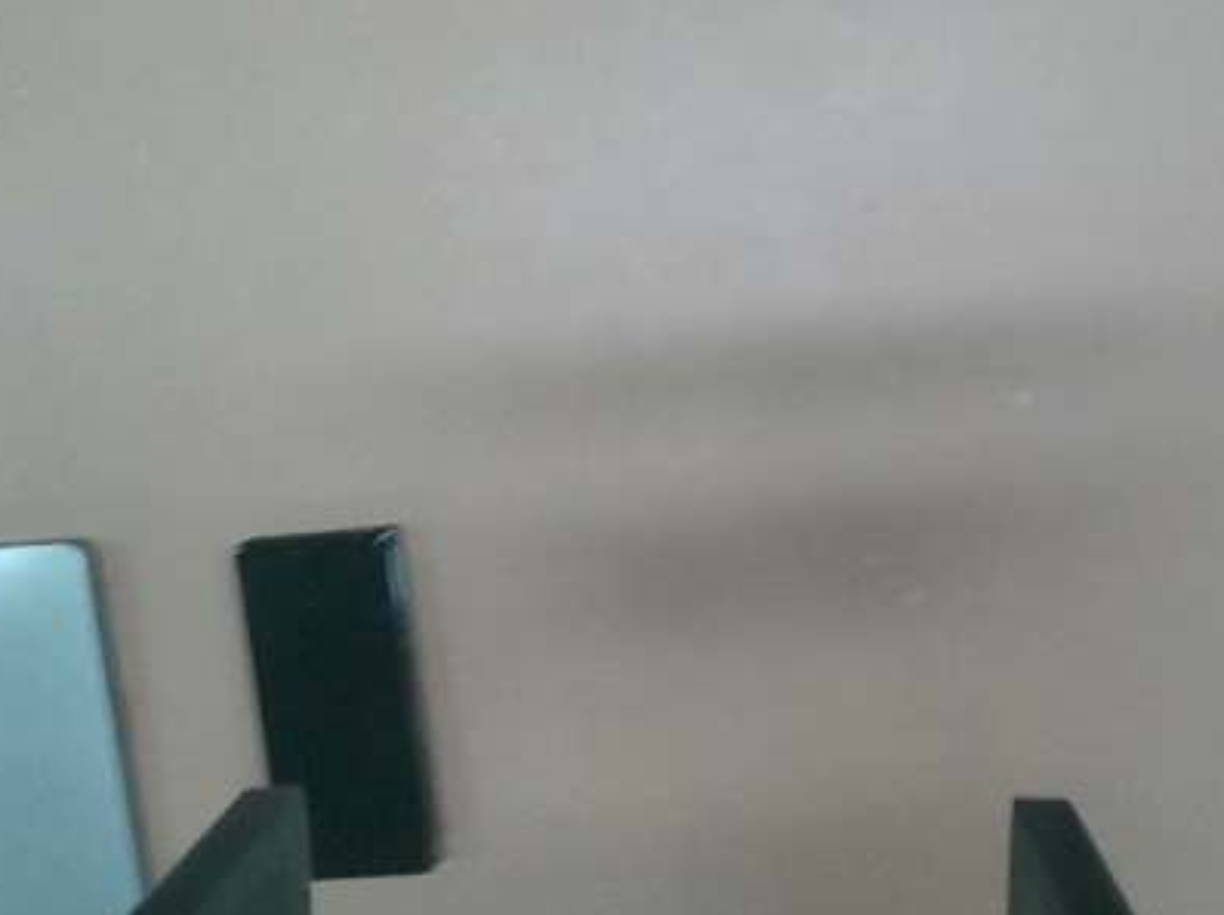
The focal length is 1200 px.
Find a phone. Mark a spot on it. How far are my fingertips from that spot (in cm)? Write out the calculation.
Where the fingertips would meet: at (672, 824), depth: about 16.4 cm
Phone: at (328, 614), depth: about 52.7 cm
Ahead = object depth - fingertip depth = 52.7 - 16.4 = 36.3 cm
Right of the fingertips: about -17.6 cm
Down from the fingertips: about 4.0 cm
Total distance = sqrt(ahead^2 + right^2 + down^2) = sqrt(36.3^2 + (-17.6)^2 + 4.0^2) = 40.5 cm
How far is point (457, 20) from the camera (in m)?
0.50
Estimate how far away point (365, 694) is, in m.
0.53
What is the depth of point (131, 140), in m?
0.51
